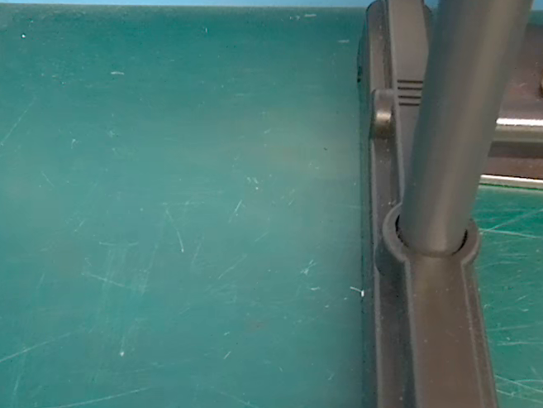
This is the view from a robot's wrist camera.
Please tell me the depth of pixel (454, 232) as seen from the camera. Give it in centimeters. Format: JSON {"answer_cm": 16.9}
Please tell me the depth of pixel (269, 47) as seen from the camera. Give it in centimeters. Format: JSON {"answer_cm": 34.5}
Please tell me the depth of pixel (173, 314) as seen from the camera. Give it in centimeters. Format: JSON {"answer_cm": 21.0}
